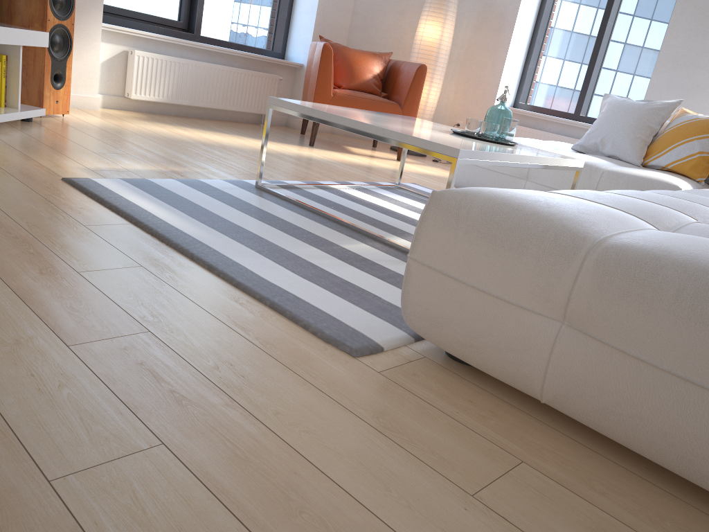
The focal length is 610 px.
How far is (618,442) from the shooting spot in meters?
1.22

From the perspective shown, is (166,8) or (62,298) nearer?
(62,298)

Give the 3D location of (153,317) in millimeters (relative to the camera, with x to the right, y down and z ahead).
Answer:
(-470, 121, 1435)

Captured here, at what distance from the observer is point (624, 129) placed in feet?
12.4

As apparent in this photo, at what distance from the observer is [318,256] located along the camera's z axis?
2103 millimetres

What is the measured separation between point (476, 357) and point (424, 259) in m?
0.26

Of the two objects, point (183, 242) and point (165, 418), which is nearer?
point (165, 418)

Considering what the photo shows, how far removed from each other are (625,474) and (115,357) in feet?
3.38

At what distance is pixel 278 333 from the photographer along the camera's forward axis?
149 centimetres

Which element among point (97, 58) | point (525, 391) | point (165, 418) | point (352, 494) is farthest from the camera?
point (97, 58)

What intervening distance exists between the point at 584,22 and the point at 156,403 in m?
5.62

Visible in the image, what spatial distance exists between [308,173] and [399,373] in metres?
2.46

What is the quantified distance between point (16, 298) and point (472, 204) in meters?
1.05

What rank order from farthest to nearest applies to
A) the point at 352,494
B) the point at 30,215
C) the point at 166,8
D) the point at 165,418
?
the point at 166,8 > the point at 30,215 > the point at 165,418 > the point at 352,494

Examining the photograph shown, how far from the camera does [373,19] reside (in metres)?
5.89

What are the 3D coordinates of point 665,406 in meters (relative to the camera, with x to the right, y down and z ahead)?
(0.57, 0.26, 1.12)

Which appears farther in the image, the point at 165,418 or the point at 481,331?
the point at 481,331

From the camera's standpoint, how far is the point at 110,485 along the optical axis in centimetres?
89

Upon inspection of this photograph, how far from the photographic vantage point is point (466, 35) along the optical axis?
19.2ft

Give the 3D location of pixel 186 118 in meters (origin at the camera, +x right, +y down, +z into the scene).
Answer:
(-1.38, -1.22, 5.06)

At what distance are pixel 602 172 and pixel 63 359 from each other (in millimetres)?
2914

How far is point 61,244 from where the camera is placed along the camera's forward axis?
1.77 m

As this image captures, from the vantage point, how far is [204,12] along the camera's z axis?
208 inches
